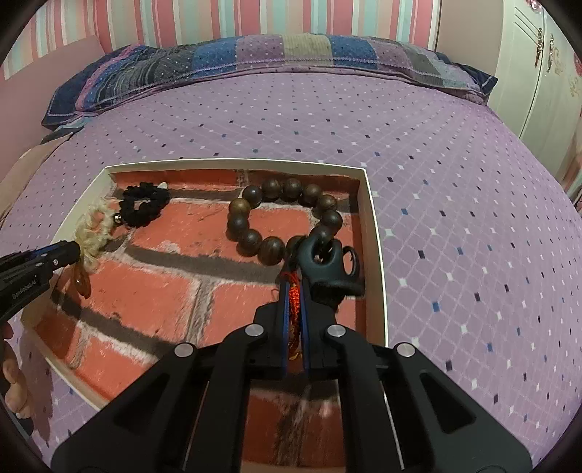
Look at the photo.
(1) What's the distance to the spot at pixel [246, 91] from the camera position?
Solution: It's roughly 47.2 centimeters from the lens.
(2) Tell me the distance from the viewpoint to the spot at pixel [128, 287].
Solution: I'd say 15.5 centimeters.
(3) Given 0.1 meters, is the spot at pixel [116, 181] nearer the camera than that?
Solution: No
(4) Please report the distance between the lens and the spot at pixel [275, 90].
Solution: Approximately 46.3 centimeters.
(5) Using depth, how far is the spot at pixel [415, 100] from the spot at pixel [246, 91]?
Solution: About 45.3 centimeters apart.
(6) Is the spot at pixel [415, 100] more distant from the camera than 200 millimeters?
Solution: Yes
